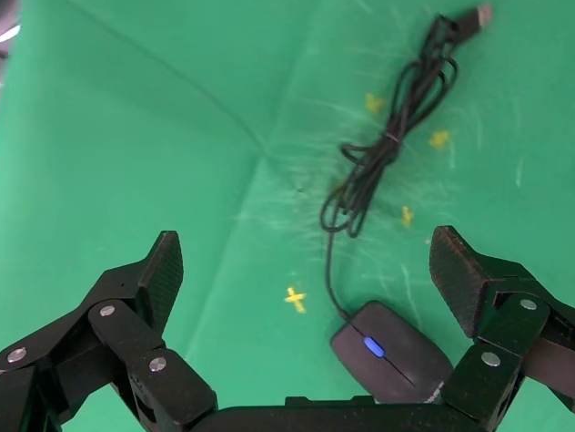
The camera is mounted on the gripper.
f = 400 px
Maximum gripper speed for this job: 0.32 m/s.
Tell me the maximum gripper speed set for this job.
The maximum gripper speed is 0.32 m/s.
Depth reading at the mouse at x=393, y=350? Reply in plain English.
Depth: 29.2 centimetres.
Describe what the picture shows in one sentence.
A black wired computer mouse with its cable bundled up lies on a green surface with yellow marks, between the two black fingers of a gripper.
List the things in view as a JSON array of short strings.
["computer mouse", "bundled cable with USB plug", "green surface", "yellow marks", "gripper fingers"]
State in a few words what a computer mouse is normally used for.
Moving a cursor and clicking.
